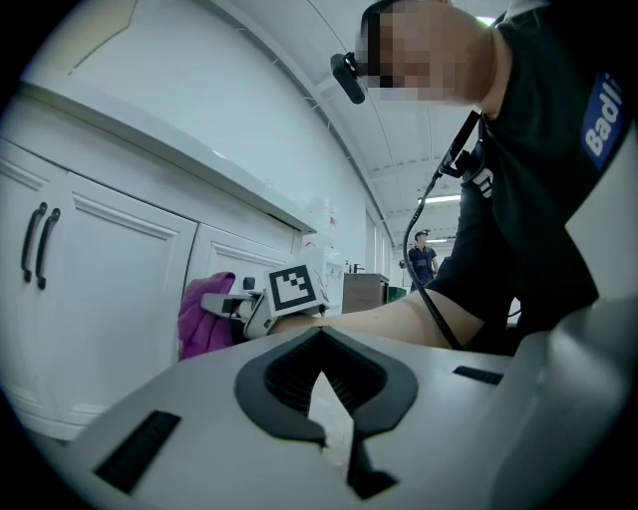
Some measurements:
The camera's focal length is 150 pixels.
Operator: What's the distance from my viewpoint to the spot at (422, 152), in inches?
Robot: ~82 in.
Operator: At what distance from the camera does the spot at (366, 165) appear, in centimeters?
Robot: ~268 cm.
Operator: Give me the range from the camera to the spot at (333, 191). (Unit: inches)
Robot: ~74 in.
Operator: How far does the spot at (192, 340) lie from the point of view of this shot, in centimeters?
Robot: ~17 cm.
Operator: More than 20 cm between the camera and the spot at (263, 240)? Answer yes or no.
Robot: Yes.
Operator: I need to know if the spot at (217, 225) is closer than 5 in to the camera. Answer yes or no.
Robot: No.
